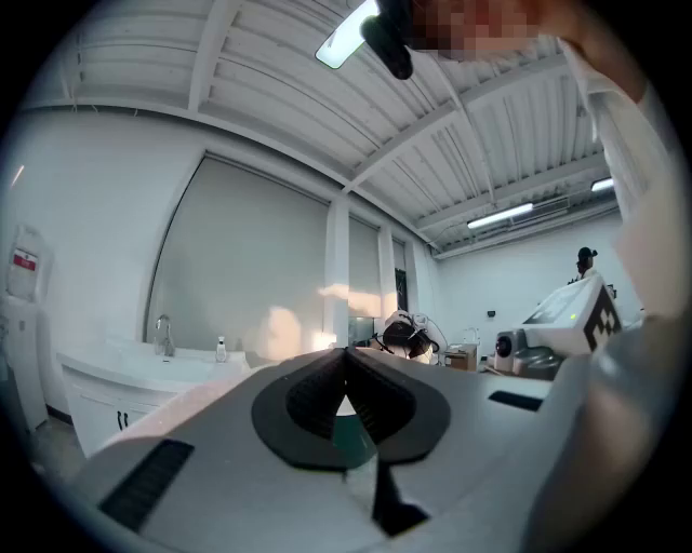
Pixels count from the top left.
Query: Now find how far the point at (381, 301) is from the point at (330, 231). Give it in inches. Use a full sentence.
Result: Taking depth into account, the point at (330, 231) and the point at (381, 301) are 47.1in apart.
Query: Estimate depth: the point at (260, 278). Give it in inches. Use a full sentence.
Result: The estimated depth of the point at (260, 278) from the camera is 50.4in.
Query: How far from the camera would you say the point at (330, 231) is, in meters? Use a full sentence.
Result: Seen from the camera, the point at (330, 231) lies at a depth of 1.810m.
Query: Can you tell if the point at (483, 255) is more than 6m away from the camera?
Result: No.
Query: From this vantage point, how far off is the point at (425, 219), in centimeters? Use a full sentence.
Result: The z-distance from the camera to the point at (425, 219) is 264.9cm.
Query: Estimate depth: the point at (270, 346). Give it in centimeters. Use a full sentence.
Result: From the viewpoint of this photo, the point at (270, 346) is 122.4cm away.
